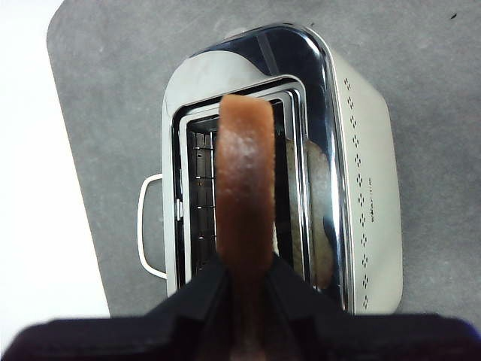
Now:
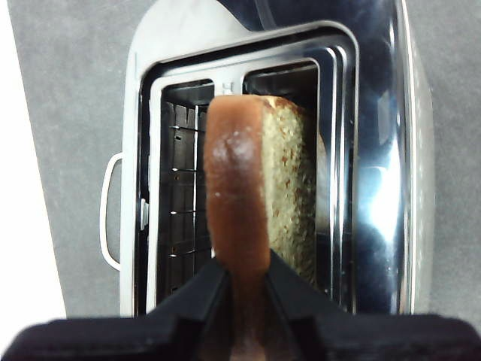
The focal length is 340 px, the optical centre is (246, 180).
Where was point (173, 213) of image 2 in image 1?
[199, 208]
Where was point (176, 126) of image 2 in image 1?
[198, 147]
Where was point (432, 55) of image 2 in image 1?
[389, 78]
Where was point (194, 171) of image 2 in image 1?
[212, 178]
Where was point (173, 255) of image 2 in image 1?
[201, 237]
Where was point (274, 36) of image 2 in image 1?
[256, 85]
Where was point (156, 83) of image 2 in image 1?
[183, 120]
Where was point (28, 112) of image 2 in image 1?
[71, 149]
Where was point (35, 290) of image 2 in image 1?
[85, 298]
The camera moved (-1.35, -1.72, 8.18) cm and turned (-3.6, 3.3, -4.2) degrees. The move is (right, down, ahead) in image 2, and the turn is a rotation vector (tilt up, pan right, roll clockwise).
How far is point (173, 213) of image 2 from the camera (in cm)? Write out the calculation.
Same point in image 1: (199, 208)
Lens distortion: small
Without the rotation = (199, 208) rotated by (3.6, -3.3, 4.2) degrees = (178, 182)
Shift in y = 182 − 213 = -31 px
Pixels from centre = 182 − 180 = 2 px
Depth = (focal length × move down − pixels from centre × move ahead) / shift = (340 × (-1.72) − 2 × 8.18) / (-31) = (-584.8 − 16.36) / (-31) = -601.16 / (-31) = 19.4 cm
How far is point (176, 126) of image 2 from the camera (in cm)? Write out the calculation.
Same point in image 1: (198, 147)
Lens distortion: small
Without the rotation = (198, 147) rotated by (3.6, -3.3, 4.2) degrees = (181, 121)
Shift in x = 181 − 176 = 5 px, too small to triangulate
Depth ≈ 20.2 cm
